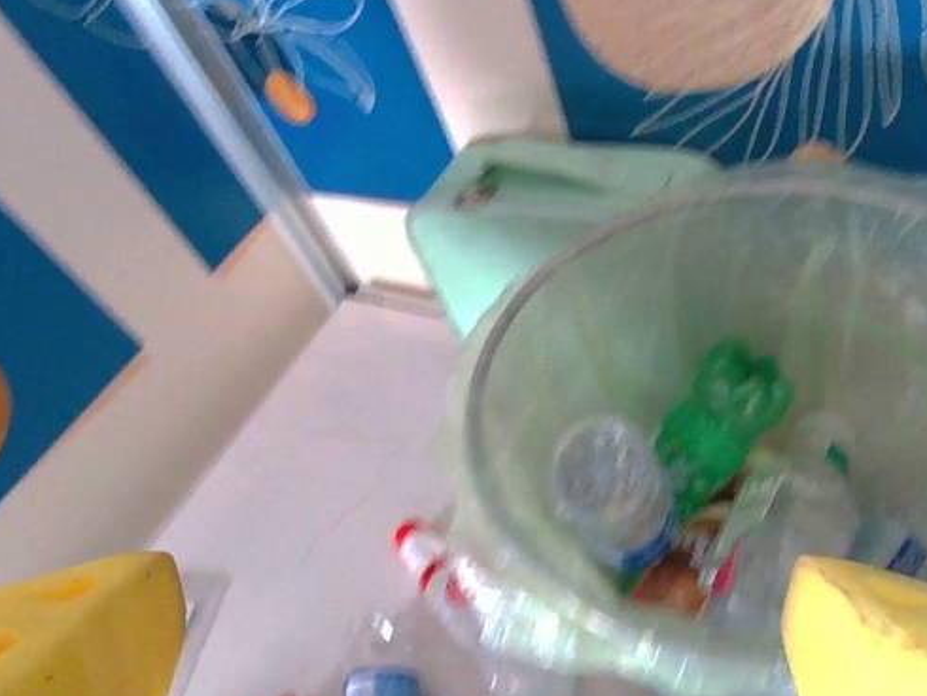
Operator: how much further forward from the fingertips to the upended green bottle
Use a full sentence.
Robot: The gripper's remaining advance to be level with the upended green bottle is 32.0 centimeters.
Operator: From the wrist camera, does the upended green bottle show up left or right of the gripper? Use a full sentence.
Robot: For alignment with the upended green bottle, the direction of travel is right.
